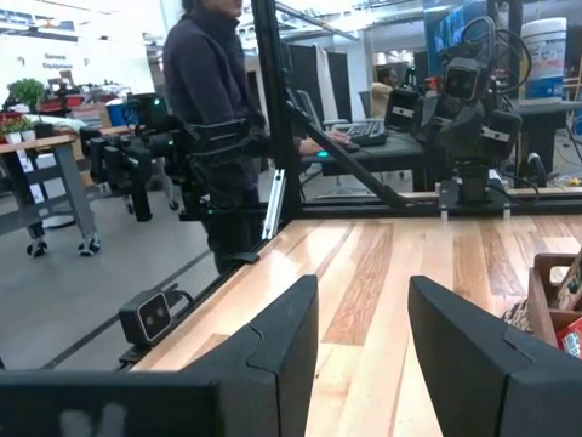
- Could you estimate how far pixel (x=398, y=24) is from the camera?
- Around 436.1 centimetres
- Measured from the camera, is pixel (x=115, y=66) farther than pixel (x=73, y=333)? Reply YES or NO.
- YES
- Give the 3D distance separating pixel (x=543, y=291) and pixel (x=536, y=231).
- Around 29.7 centimetres
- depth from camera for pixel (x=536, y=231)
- Around 59.0 centimetres
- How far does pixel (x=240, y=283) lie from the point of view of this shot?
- Around 57.7 centimetres
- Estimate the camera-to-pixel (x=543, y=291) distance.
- Around 34.2 centimetres
